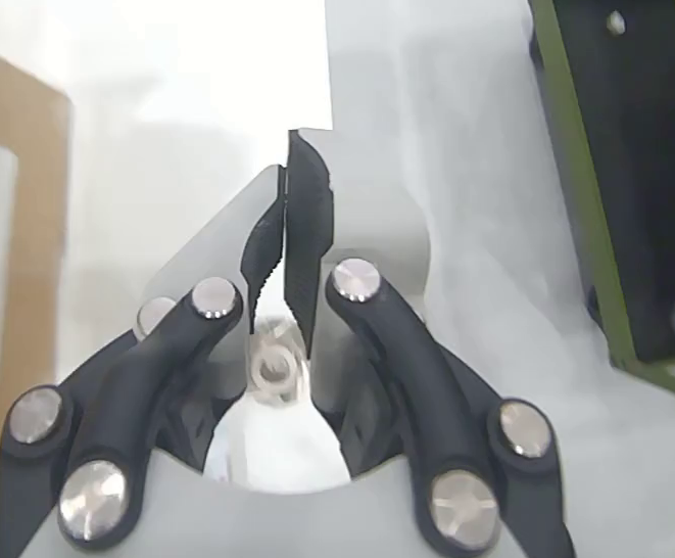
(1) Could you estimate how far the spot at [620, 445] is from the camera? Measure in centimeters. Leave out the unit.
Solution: 97
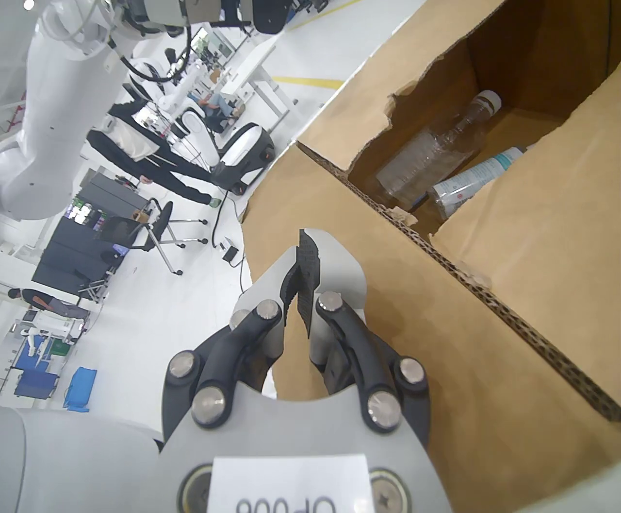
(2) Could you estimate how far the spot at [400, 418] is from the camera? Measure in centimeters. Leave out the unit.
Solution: 5
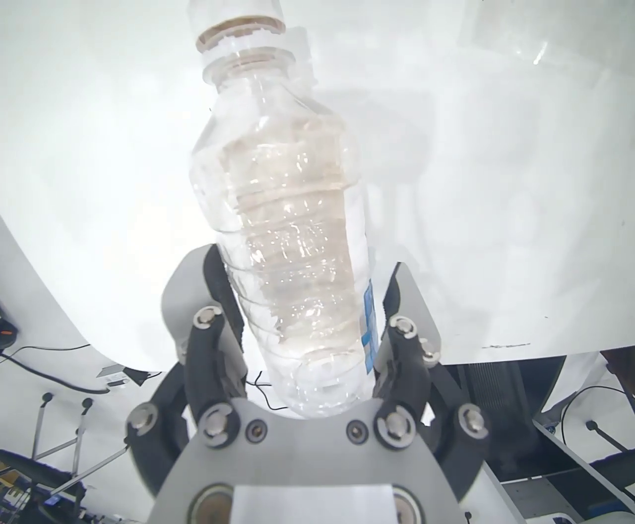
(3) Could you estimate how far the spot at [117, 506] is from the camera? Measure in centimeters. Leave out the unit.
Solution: 226
